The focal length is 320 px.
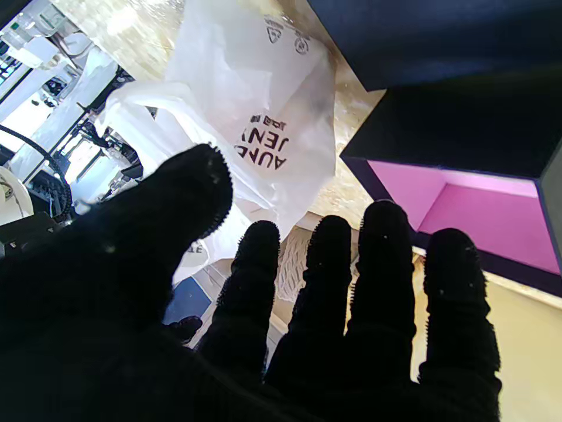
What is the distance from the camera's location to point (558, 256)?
0.544 feet

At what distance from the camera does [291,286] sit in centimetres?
65.3

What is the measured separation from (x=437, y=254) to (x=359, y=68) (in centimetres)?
15.4

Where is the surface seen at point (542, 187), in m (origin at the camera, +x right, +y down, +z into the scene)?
(0.111, -0.010, 0.133)

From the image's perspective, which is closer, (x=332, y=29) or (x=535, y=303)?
(x=332, y=29)

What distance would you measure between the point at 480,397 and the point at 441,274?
3.9cm

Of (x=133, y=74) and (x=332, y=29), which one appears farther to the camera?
(x=133, y=74)

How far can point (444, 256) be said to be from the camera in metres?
0.115

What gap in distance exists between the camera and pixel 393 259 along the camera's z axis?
0.373ft

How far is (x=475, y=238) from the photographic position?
0.261 metres

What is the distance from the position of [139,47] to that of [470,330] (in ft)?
2.055

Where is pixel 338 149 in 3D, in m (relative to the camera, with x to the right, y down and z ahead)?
(0.072, -0.076, 0.401)

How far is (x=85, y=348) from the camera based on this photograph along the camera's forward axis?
49 millimetres

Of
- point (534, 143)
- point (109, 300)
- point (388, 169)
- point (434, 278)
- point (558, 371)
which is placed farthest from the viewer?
point (558, 371)

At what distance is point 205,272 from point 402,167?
0.721 metres

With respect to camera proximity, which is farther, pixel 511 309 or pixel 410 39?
pixel 511 309

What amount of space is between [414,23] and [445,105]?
0.050 meters

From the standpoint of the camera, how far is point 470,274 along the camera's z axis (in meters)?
0.111

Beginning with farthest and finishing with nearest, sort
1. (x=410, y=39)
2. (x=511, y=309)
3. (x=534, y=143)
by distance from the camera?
(x=511, y=309), (x=410, y=39), (x=534, y=143)

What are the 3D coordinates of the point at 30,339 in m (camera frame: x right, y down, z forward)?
(-0.037, 0.019, 0.047)

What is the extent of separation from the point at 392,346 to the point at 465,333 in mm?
26

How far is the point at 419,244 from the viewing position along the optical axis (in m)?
0.288

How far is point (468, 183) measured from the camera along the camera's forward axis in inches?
11.48
